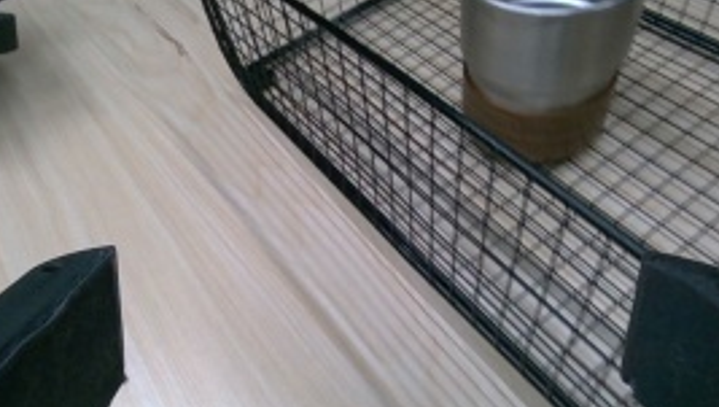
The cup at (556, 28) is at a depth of 8.8 inches.
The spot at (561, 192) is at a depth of 5.9 inches.
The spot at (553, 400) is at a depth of 8.7 inches.
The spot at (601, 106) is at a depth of 10.7 inches.
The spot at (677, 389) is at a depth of 3.3 inches.
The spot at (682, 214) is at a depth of 10.5 inches.
